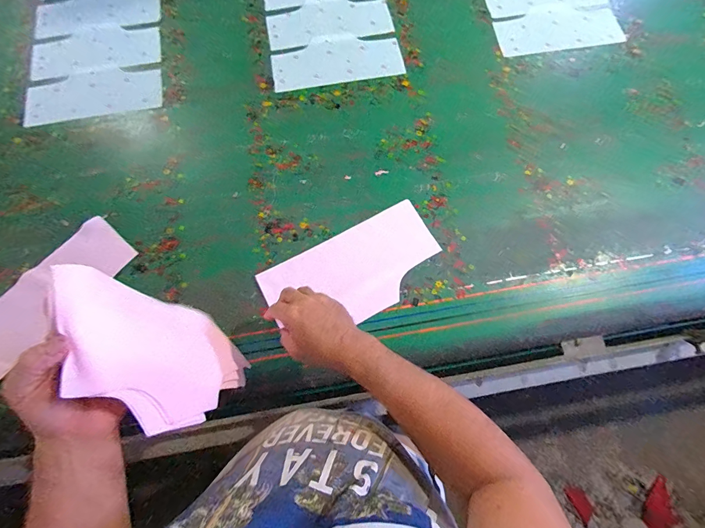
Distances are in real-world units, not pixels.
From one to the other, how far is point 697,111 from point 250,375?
1039mm

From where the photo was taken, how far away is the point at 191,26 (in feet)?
2.62

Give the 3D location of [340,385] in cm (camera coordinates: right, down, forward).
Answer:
(-2.1, 20.9, 60.7)

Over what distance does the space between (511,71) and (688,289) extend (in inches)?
21.78

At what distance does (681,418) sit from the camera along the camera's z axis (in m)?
1.59

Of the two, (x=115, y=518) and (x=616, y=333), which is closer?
(x=115, y=518)

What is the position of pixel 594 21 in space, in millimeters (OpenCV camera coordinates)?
(556, -557, 808)

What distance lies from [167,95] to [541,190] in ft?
2.61

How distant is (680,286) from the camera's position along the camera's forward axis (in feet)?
2.09

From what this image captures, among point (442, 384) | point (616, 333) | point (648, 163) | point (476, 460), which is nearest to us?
point (476, 460)

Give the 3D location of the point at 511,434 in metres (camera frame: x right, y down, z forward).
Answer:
(0.677, 0.724, 1.499)

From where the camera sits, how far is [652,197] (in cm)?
67.9

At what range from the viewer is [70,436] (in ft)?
1.10

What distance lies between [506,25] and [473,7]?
0.09 m

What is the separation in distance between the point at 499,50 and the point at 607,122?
27.7cm

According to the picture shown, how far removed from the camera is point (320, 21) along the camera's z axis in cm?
81.0

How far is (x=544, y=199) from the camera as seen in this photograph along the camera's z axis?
0.68 meters

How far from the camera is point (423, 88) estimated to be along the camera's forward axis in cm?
76.0

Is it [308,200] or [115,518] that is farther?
[308,200]

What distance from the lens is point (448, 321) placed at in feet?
2.06

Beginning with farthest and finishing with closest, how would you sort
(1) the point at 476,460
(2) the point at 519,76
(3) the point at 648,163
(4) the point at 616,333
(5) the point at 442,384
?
(2) the point at 519,76 > (3) the point at 648,163 > (4) the point at 616,333 > (5) the point at 442,384 > (1) the point at 476,460

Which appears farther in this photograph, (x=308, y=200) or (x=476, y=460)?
(x=308, y=200)

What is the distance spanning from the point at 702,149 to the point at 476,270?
1.762 ft
